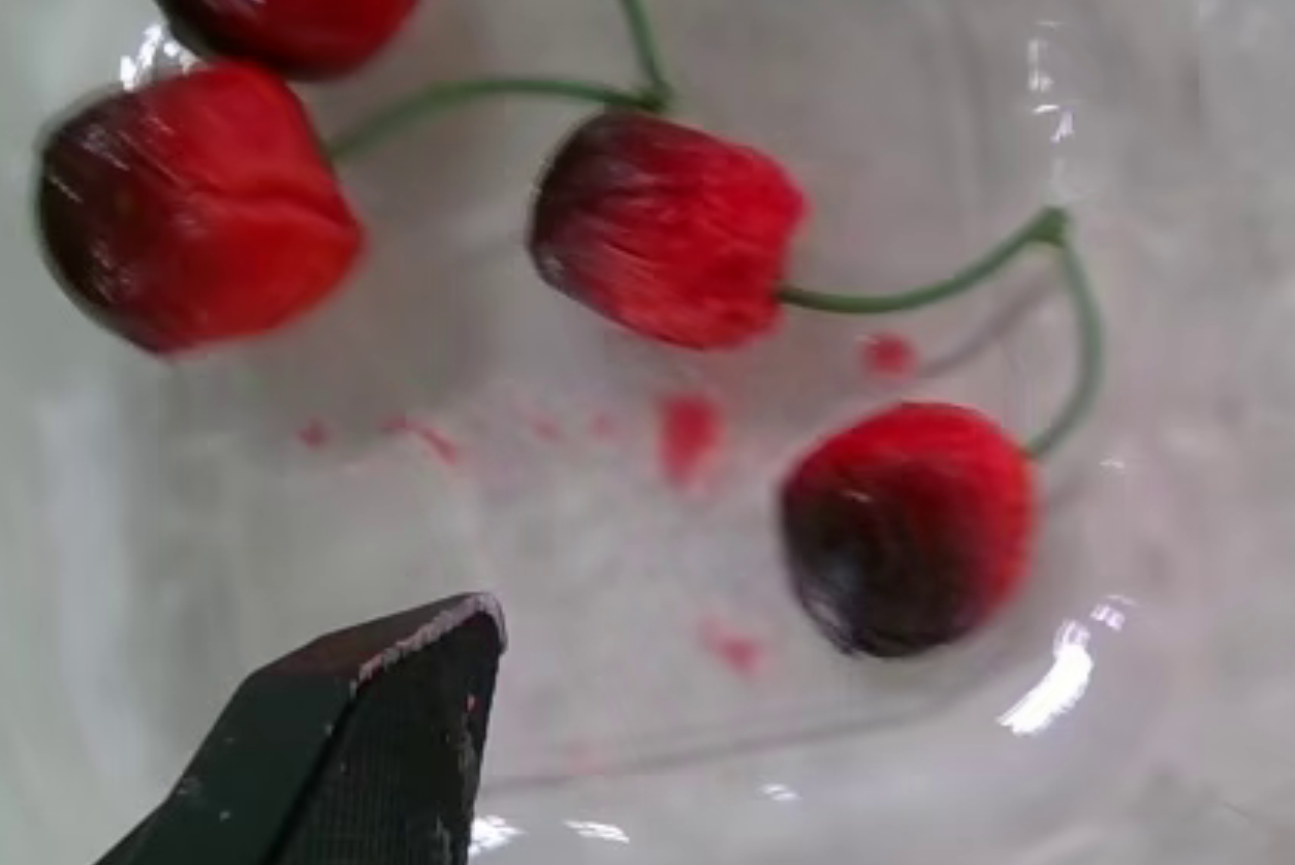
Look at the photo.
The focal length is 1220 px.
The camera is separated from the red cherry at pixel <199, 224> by 14 cm.
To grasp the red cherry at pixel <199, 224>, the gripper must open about 3 cm.
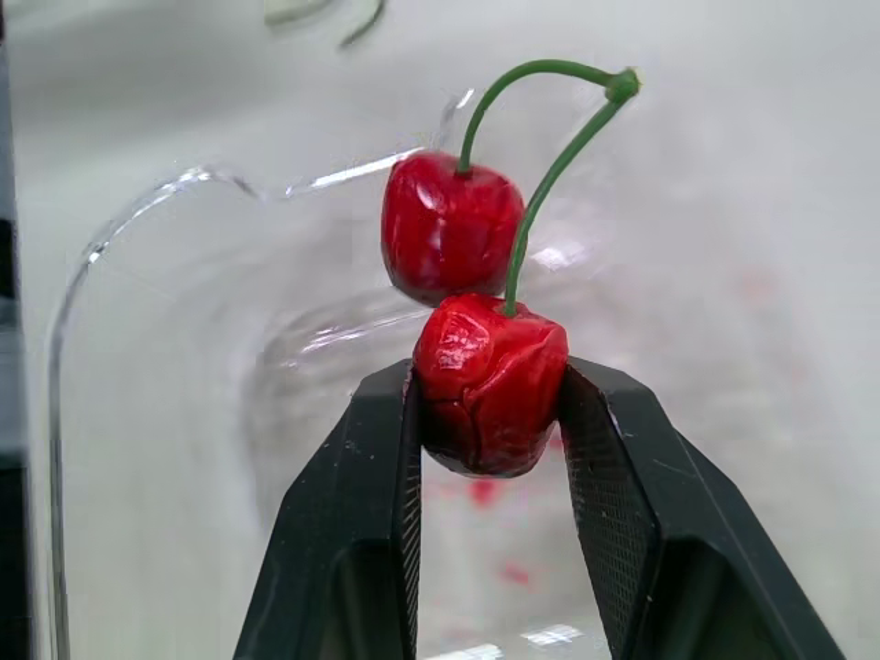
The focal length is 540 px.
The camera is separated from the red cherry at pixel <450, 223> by 10 cm.
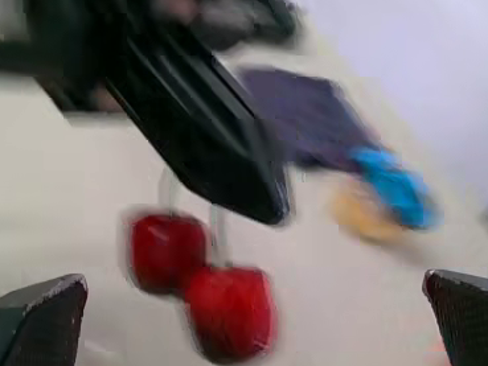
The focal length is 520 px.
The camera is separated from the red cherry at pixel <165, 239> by 15 cm.
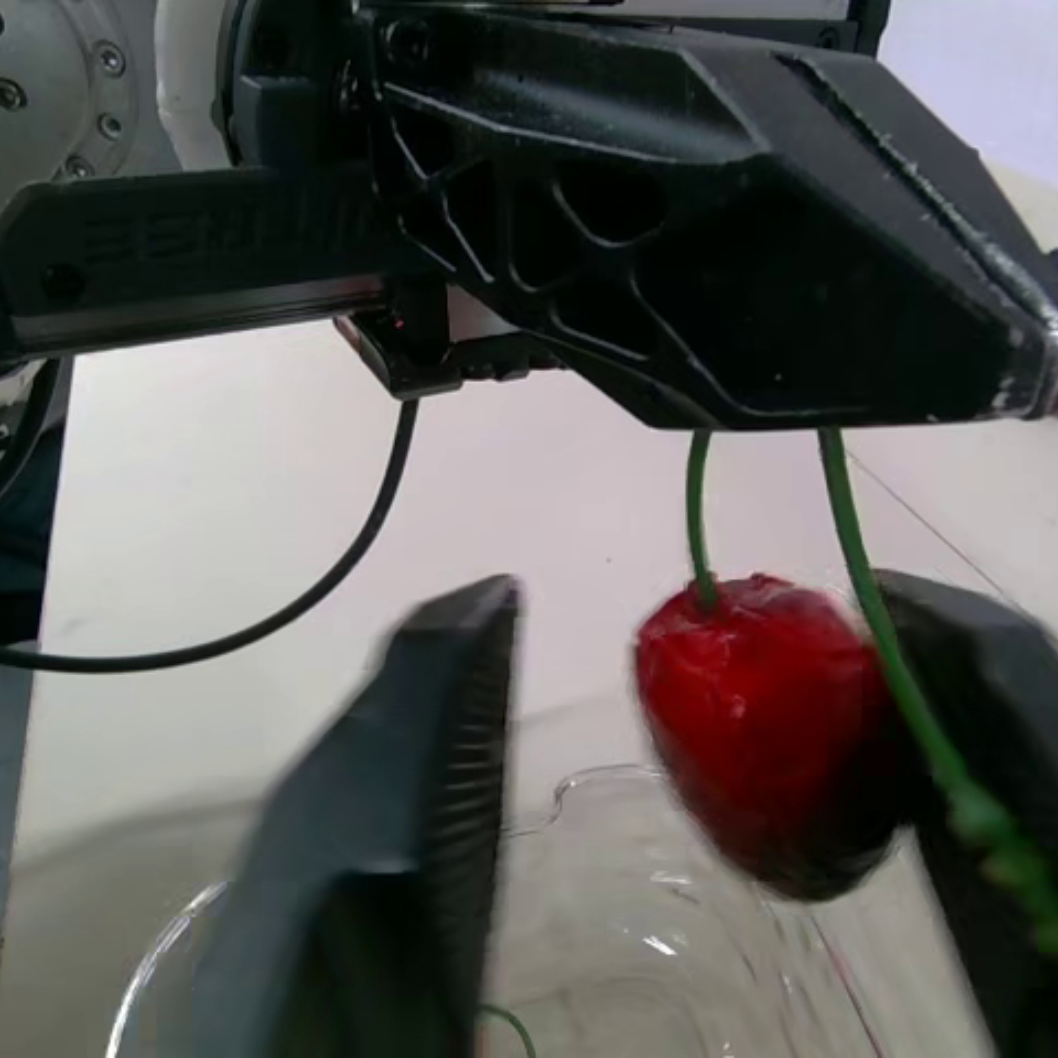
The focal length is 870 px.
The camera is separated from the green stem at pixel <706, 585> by 8 cm.
